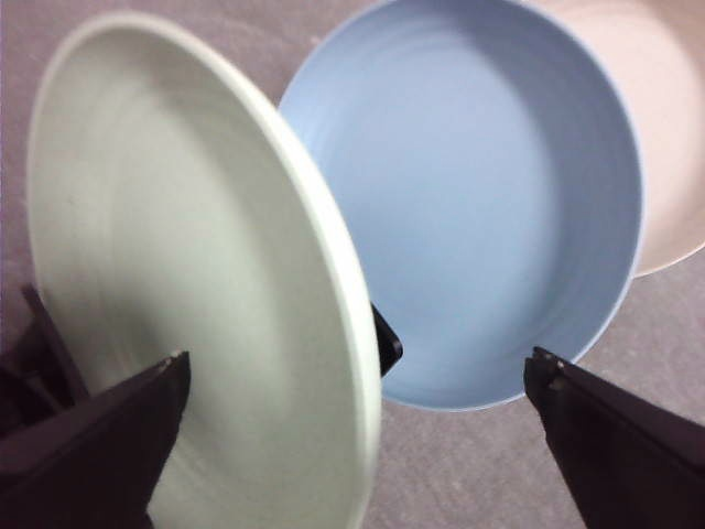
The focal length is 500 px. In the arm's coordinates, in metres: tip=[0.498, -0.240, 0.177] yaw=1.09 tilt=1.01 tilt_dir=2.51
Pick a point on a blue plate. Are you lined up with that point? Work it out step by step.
Blue plate: at (496, 198)
Where the gripper would land if it went straight down: (360, 366)
Offset right in the picture ≈ 0.076 m
Offset up in the picture ≈ 0.112 m
Picture right, in the arm's axes = (cos(yaw), sin(yaw)) = (cos(1.09), sin(1.09)) = (0.462, 0.887)
Picture up, in the arm's axes = (-sin(yaw), cos(yaw)) = (-0.887, 0.462)
Move = offset right × picture right + offset up × picture up = 0.076 × (0.462, 0.887) + 0.112 × (-0.887, 0.462) = (-0.064, 0.119) m
Goal = tip + move = (0.498, -0.240) + (-0.064, 0.119) = (0.434, -0.121) m
Distance to move = √((-0.064)² + 0.119²) = 0.135 m
Lined up (within 0.02 m)? 0.135 ≥ 0.02, so no
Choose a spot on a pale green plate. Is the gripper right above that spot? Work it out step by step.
Pale green plate: at (166, 265)
Where the gripper would land if it went straight down: (360, 366)
Offset right in the picture ≈ -0.066 m
Offset up in the picture ≈ 0.062 m
Picture right, in the arm's axes = (cos(yaw), sin(yaw)) = (cos(1.09), sin(1.09)) = (0.462, 0.887)
Picture up, in the arm's axes = (-sin(yaw), cos(yaw)) = (-0.887, 0.462)
Move = offset right × picture right + offset up × picture up = -0.066 × (0.462, 0.887) + 0.062 × (-0.887, 0.462) = (-0.085, -0.030) m
Goal = tip + move = (0.498, -0.240) + (-0.085, -0.030) = (0.413, -0.270) m
Distance to move = √((-0.085)² + (-0.030)²) = 0.090 m
Lined up (within 0.02 m)? 0.090 ≥ 0.02, so no
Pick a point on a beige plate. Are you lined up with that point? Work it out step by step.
Beige plate: at (661, 110)
Where the gripper would land if it went straight down: (360, 366)
Offset right in the picture ≈ 0.207 m
Offset up in the picture ≈ 0.214 m
Picture right, in the arm's axes = (cos(yaw), sin(yaw)) = (cos(1.09), sin(1.09)) = (0.462, 0.887)
Picture up, in the arm's axes = (-sin(yaw), cos(yaw)) = (-0.887, 0.462)
Move = offset right × picture right + offset up × picture up = 0.207 × (0.462, 0.887) + 0.214 × (-0.887, 0.462) = (-0.094, 0.282) m
Goal = tip + move = (0.498, -0.240) + (-0.094, 0.282) = (0.404, 0.042) m
Distance to move = √((-0.094)² + 0.282²) = 0.297 m
Lined up (within 0.02 m)? 0.297 ≥ 0.02, so no
